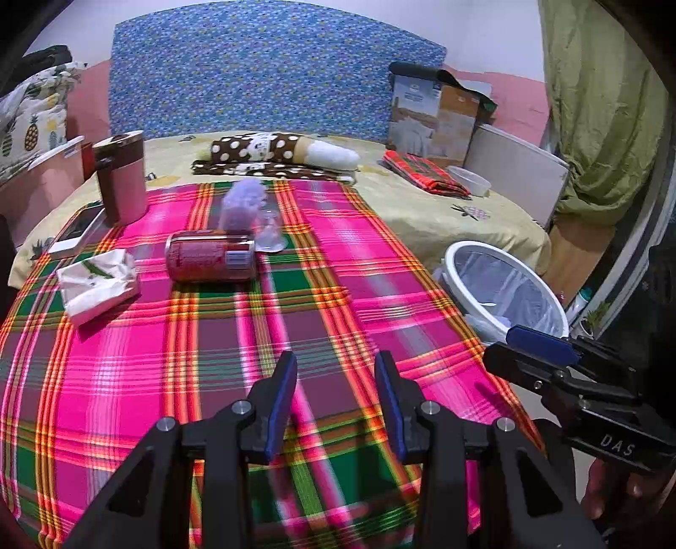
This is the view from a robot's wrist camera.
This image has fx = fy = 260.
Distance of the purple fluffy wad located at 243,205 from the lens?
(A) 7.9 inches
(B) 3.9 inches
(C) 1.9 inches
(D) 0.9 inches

(A) 7.9 inches

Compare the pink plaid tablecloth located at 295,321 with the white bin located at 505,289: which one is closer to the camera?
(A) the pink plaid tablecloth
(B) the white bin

(A) the pink plaid tablecloth

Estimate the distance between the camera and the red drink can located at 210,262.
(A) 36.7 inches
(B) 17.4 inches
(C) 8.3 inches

(C) 8.3 inches

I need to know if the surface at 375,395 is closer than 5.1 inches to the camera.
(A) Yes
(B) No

(B) No

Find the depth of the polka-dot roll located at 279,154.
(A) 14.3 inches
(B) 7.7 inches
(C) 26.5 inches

(C) 26.5 inches

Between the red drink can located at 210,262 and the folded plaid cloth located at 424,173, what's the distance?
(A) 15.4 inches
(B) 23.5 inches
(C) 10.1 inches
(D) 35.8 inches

(D) 35.8 inches

